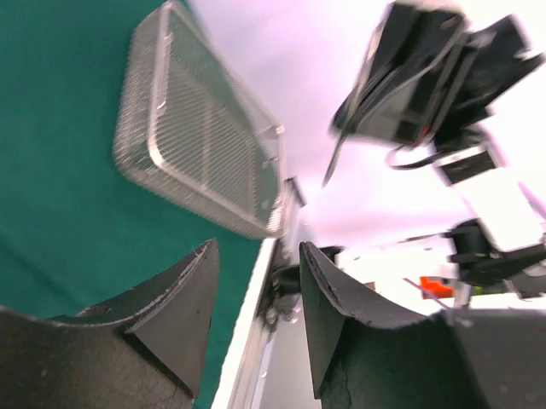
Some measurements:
please estimate depth for the spot at pixel 359,105
Tell me briefly. -> Its depth is about 22.6 centimetres.
Depth of the spot at pixel 130,49 from the viewer? Tell me briefly. -> 44.2 centimetres.
Is the spot at pixel 217,118 in excess of 90 centimetres from the lens? Yes or no? -> no
In terms of depth, which comes first from the camera: the spot at pixel 144,52 or the spot at pixel 328,100? Tell me briefly. -> The closer one is the spot at pixel 144,52.
What's the z-distance of the spot at pixel 98,15 from the camera? Tell me briefly. -> Approximately 41.2 centimetres.
How far is the spot at pixel 43,158 from me, looking through this camera? Tell me briefly. -> Roughly 31.5 centimetres.
